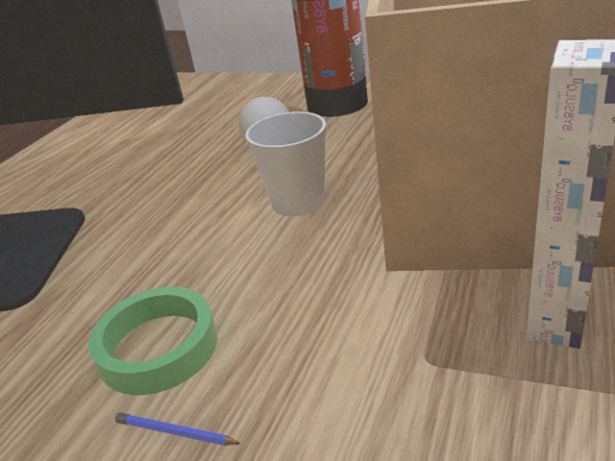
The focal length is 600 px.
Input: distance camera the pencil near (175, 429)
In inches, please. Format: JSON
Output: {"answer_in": 16.0}
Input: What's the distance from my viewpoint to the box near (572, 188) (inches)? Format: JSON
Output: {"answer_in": 14.2}
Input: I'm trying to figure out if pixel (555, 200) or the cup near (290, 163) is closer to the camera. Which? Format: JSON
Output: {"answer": "pixel (555, 200)"}
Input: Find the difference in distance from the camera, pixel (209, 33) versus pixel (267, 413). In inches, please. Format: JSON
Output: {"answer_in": 31.2}
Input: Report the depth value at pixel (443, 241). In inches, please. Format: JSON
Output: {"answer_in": 19.7}
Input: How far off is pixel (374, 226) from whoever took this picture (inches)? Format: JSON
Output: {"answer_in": 23.2}
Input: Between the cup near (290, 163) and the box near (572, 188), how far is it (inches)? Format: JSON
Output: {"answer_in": 11.2}
